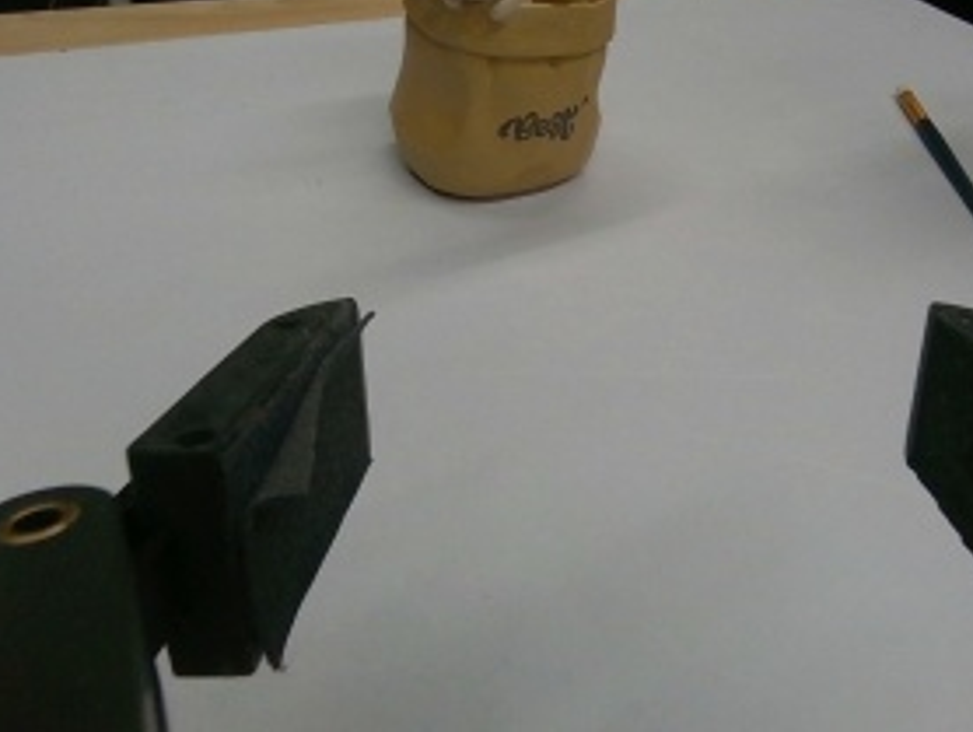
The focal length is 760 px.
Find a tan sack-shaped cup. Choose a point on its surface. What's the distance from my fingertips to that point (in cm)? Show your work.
Where the fingertips would meet: at (629, 362), depth ~ 11.4 cm
Tan sack-shaped cup: at (495, 110), depth ~ 27.6 cm
Ahead = object depth - fingertip depth = 27.6 - 11.4 = 16.2 cm
Right of the fingertips ~ -3.5 cm
Down from the fingertips ~ -8.1 cm
Total distance = sqrt(ahead**2 + right**2 + down**2) = sqrt(16.2**2 + (-3.5)**2 + (-8.1)**2) = 18.4 cm
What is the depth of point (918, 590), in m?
0.199
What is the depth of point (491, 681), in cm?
16.5
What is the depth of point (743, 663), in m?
0.176
